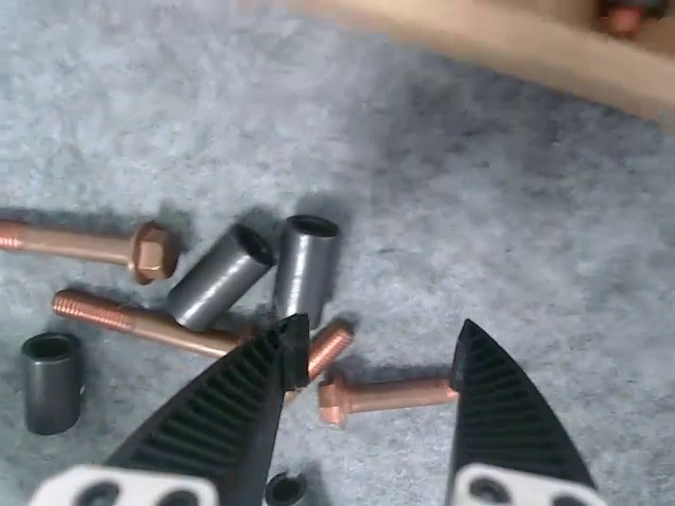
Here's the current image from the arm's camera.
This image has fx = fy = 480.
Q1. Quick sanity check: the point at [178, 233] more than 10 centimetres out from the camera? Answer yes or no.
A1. yes

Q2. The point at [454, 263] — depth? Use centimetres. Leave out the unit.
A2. 16.2

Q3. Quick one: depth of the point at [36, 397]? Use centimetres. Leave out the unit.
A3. 17.0

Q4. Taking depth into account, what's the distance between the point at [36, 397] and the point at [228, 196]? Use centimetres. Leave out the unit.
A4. 10.1

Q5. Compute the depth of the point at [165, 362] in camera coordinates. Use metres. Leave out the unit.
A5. 0.181

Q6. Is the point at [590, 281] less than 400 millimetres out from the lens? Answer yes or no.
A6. yes

